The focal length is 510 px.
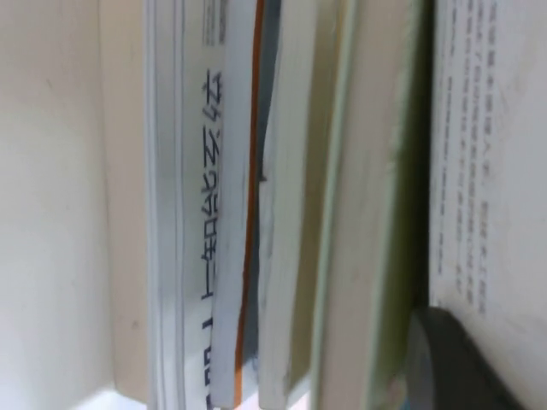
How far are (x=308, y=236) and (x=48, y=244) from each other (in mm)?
108

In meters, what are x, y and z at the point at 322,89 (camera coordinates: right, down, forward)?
(0.022, -0.051, 0.216)

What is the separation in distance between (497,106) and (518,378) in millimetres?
49

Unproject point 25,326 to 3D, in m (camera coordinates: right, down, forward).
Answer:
(-0.098, 0.046, 0.209)

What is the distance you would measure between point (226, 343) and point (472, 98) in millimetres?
176

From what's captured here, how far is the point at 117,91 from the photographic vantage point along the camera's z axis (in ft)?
0.74

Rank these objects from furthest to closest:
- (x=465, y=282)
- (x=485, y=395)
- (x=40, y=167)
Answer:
(x=40, y=167), (x=465, y=282), (x=485, y=395)

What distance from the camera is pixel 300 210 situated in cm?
21.7

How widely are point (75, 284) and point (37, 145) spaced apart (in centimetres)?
6.3

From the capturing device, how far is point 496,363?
0.09m

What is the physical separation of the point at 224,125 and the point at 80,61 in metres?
0.07

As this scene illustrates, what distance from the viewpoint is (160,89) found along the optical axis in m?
0.20

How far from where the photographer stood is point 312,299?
22.8 centimetres

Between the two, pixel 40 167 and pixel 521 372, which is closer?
pixel 521 372

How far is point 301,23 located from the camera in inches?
8.30

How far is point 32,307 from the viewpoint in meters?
0.21

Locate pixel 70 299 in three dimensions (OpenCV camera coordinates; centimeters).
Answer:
(-8.7, 3.8, 22.7)

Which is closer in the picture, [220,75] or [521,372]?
[521,372]

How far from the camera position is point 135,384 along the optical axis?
0.24m

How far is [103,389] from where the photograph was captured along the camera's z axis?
24.9 centimetres

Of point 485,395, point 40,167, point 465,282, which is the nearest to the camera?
point 485,395

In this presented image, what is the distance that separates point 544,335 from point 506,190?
0.092 feet

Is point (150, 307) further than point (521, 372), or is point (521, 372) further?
point (150, 307)
